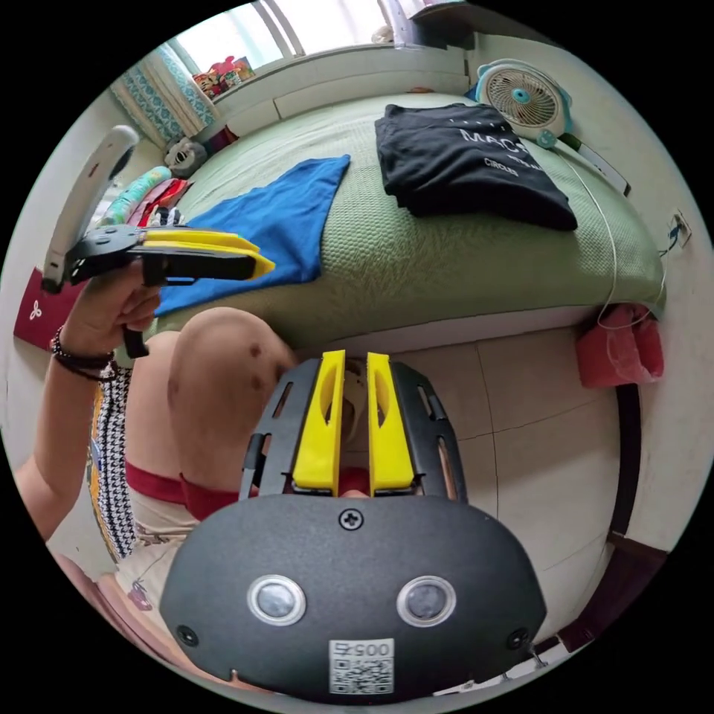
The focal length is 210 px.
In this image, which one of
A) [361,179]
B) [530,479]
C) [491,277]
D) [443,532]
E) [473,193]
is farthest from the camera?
[530,479]

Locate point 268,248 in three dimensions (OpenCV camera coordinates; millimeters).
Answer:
(-143, -180, 281)

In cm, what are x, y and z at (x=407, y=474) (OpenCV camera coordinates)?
(1.6, 3.7, 6.2)

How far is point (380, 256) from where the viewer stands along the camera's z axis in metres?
0.255

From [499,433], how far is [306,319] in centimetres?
69.2

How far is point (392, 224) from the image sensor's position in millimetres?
243

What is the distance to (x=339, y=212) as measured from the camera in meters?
0.271

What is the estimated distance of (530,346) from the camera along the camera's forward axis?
2.040ft

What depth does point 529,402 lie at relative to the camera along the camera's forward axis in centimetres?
58.0

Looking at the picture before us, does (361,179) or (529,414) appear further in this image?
(529,414)

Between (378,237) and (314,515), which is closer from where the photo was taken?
(314,515)

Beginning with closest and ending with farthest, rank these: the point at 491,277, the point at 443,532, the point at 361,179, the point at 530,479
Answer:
the point at 443,532
the point at 491,277
the point at 361,179
the point at 530,479

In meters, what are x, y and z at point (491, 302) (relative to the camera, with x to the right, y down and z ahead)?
(0.204, -0.093, 0.272)

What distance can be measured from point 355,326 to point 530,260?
299 millimetres

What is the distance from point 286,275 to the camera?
272 millimetres

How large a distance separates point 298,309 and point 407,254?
0.181 metres

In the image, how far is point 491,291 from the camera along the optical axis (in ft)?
0.828

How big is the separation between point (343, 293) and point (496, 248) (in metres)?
0.229

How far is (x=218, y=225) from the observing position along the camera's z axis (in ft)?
1.179

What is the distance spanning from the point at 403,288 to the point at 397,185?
0.448 ft

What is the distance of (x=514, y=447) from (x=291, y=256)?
2.701 feet

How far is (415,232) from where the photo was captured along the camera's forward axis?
238 mm

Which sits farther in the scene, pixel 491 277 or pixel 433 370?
pixel 433 370
